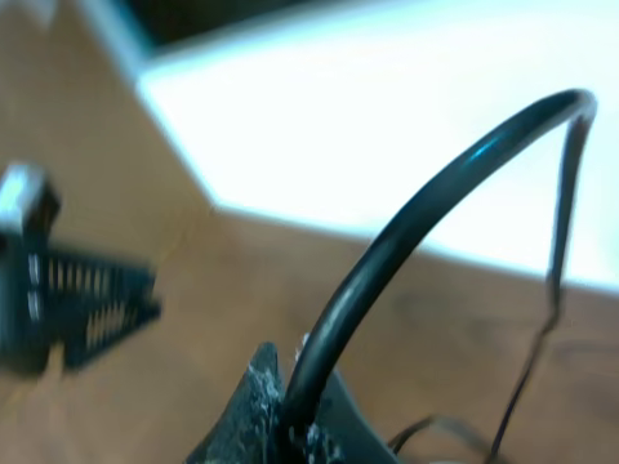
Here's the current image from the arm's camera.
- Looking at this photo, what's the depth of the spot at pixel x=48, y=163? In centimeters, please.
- 77.8 cm
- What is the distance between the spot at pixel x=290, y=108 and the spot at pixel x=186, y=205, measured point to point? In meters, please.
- 0.489 m
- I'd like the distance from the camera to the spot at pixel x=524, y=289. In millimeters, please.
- 569 mm
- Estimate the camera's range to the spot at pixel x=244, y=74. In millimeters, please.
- 639 mm
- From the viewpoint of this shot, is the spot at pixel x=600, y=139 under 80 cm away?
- yep
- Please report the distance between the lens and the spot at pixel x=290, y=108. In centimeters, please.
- 63.1 cm
